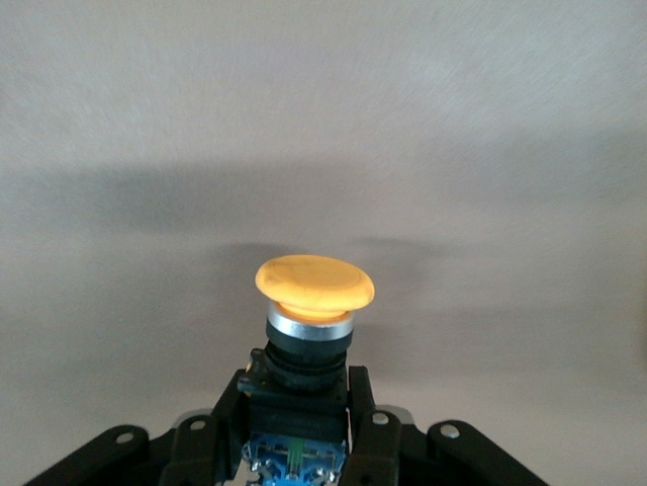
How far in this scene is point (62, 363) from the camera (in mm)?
217

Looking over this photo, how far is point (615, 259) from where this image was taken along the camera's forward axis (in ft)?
0.613

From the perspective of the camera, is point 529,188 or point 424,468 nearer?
point 424,468

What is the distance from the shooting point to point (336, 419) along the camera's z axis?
12.6cm

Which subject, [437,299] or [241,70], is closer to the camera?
[241,70]

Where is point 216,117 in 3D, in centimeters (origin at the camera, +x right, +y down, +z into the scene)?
(-5.0, -5.8, 17.8)

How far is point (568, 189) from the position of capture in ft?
0.588

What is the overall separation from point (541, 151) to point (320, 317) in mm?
129

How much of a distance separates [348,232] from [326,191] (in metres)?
0.022

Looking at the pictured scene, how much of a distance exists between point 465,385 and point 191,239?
162mm

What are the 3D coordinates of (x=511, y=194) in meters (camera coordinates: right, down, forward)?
(0.086, -0.023, 0.181)

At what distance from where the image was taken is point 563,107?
6.70 inches

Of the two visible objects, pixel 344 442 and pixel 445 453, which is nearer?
pixel 445 453

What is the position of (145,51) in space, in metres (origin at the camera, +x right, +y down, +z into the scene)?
(-0.080, -0.086, 0.171)

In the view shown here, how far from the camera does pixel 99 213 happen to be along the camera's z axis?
193 millimetres

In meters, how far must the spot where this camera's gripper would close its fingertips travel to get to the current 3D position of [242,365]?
0.059

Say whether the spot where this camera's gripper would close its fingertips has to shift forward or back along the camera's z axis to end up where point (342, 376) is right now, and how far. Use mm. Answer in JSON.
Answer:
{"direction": "back", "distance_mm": 27}

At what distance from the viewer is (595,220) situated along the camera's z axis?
0.599 ft

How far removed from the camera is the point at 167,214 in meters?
0.191

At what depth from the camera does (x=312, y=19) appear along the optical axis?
165 mm

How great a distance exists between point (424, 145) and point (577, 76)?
0.230ft

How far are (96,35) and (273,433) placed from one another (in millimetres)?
180

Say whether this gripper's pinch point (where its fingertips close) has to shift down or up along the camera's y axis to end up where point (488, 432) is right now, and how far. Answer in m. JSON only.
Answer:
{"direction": "down", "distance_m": 0.045}

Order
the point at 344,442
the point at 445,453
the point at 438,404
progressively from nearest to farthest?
the point at 445,453 → the point at 344,442 → the point at 438,404

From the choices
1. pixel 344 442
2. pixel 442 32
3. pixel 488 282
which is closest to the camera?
pixel 344 442

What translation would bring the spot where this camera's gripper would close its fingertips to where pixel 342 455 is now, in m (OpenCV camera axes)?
(0.016, 0.010, -0.035)

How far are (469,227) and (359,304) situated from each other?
90 mm
